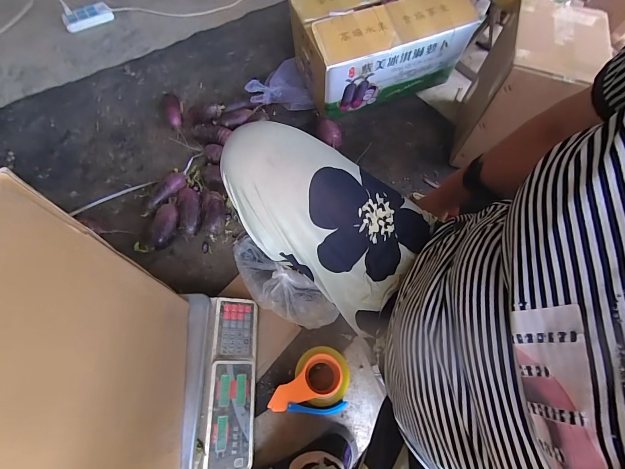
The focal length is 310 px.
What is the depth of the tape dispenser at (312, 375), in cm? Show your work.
Endpoints: (275, 389), (347, 389)
Actual size: about 15.5 cm
Size in pixels = 347 - 275 = 72 px
Depth = focal length * actual size / size in pixels = 310 * 15.5 / 72 = 66.7 cm
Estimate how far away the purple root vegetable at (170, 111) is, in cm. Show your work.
Endpoints: (170, 92), (176, 128)
Actual size: about 12.0 cm
Size in pixels = sqrt((176 - 170)^2 + (128 - 92)^2) = 36 px
Depth = focal length * actual size / size in pixels = 310 * 12.0 / 36 = 103.3 cm
